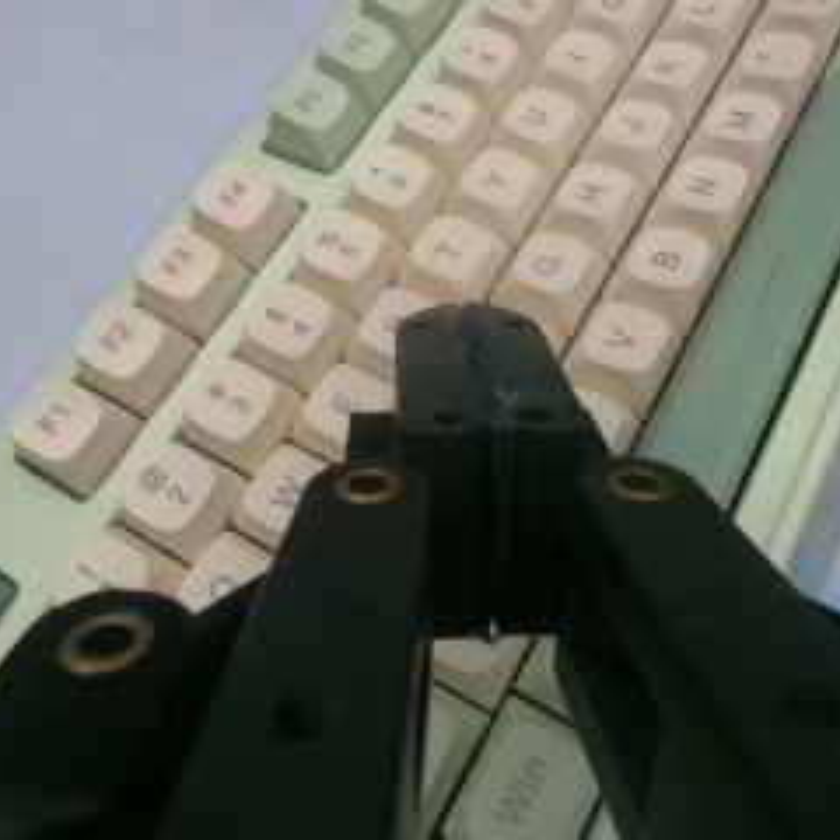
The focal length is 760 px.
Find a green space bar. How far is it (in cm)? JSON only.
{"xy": [712, 418], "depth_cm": 12.7}
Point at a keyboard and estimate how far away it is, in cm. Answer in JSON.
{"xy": [649, 169], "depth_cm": 15.2}
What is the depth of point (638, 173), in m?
0.152
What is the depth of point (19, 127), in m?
0.244
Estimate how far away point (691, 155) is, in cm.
15.3
